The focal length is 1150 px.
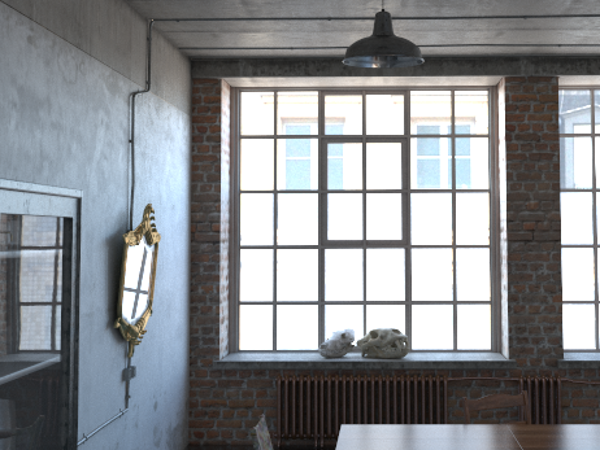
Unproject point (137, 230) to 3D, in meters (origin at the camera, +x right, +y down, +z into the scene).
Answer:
(-1.22, 0.03, 8.80)

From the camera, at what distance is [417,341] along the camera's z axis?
1247cm

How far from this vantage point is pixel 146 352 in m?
9.73

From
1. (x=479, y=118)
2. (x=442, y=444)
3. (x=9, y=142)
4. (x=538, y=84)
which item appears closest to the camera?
(x=9, y=142)

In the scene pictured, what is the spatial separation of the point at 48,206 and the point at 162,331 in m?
5.70

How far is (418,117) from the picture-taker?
12487mm

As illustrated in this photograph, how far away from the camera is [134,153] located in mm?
9017

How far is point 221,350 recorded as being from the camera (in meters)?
12.0

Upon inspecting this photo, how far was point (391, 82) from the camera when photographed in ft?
39.7

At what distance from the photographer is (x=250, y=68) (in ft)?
38.6

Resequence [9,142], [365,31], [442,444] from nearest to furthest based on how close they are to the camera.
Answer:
[9,142]
[442,444]
[365,31]

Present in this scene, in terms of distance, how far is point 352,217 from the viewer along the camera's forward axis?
41.1 feet

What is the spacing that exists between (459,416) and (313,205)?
8.96 ft

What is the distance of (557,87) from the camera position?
11605 mm

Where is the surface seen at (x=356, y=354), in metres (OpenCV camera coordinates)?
(0.60, 1.36, 12.25)

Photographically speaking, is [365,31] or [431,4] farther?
[365,31]

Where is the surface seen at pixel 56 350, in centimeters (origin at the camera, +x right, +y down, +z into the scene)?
(-104, 54, 508)

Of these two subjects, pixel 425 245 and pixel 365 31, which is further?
pixel 425 245

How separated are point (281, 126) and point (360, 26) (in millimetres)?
2870

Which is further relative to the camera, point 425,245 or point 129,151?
point 425,245

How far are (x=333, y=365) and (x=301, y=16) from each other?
3843 mm

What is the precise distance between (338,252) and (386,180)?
3.06ft

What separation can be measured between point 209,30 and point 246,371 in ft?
11.9
